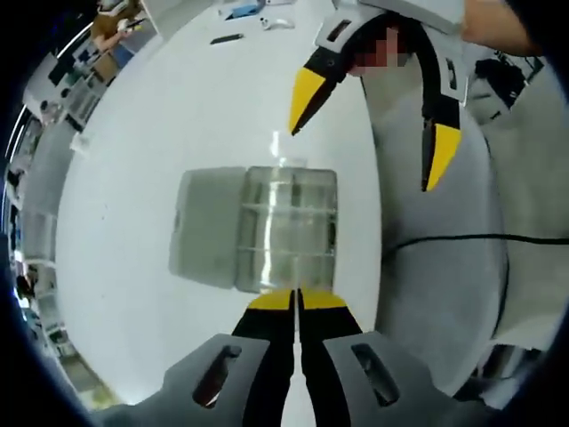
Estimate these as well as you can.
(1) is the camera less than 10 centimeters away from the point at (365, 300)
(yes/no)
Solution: No
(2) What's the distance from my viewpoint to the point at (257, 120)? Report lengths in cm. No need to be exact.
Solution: 32 centimeters
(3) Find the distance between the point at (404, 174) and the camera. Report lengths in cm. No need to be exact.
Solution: 26 centimeters
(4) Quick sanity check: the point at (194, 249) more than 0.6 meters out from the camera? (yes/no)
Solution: No
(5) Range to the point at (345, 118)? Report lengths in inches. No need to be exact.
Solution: 12 inches
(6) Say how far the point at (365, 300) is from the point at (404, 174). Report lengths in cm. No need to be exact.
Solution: 20 centimeters
